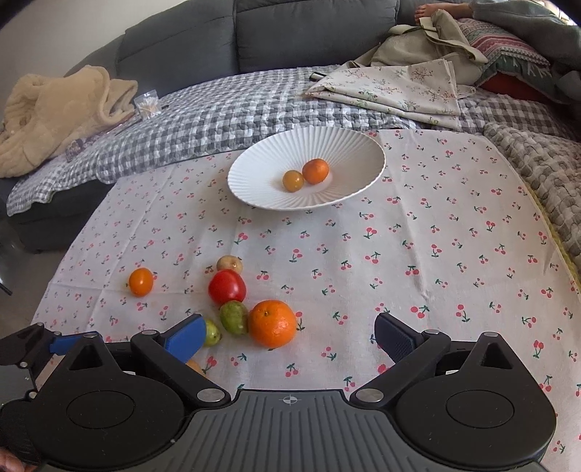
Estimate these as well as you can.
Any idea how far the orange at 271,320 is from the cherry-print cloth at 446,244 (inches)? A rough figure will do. About 8 inches.
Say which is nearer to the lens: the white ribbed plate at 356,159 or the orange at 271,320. The orange.
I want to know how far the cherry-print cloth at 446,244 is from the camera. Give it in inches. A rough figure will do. About 10 inches.
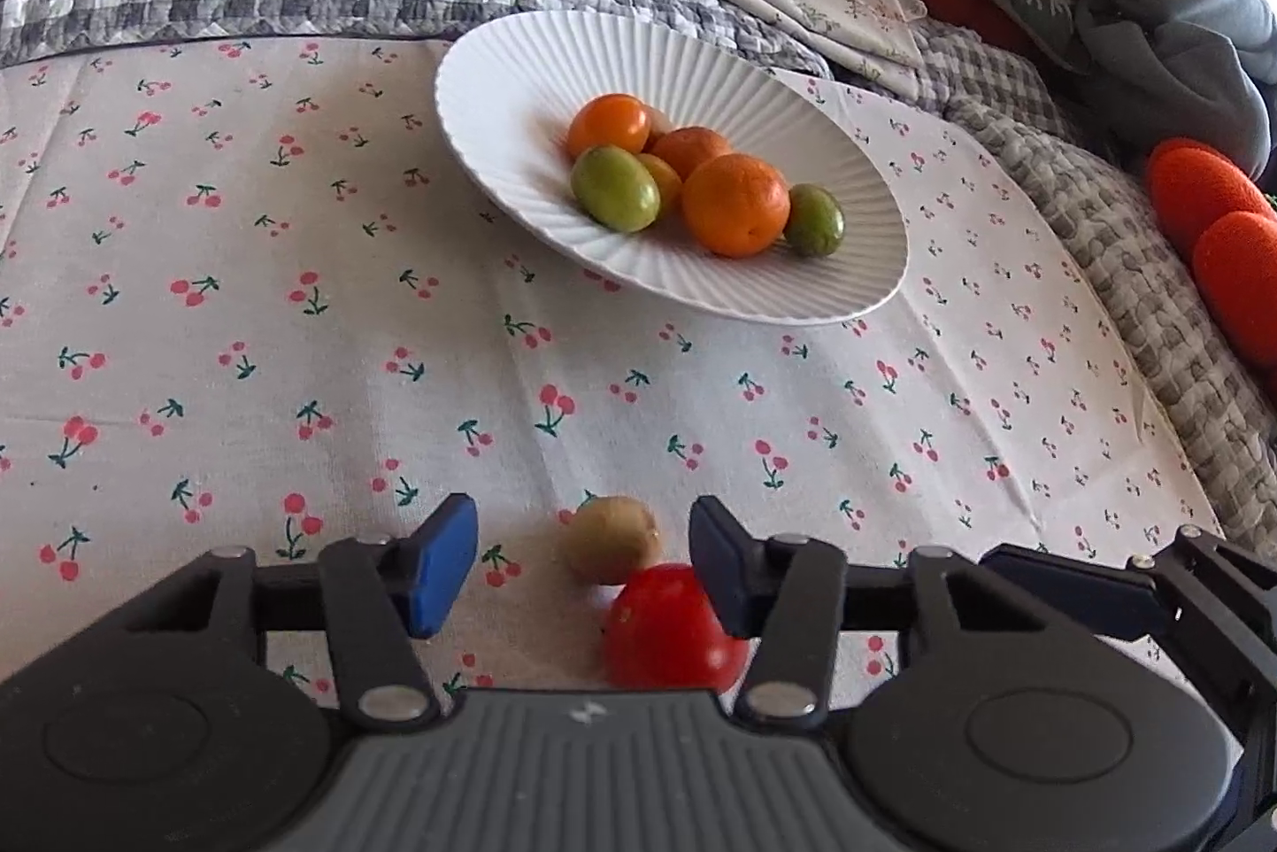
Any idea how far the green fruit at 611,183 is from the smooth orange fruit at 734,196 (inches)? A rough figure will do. About 2 inches.
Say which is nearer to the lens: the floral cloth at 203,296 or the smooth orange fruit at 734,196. The floral cloth.
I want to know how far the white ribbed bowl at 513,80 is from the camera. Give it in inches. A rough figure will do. About 11 inches.
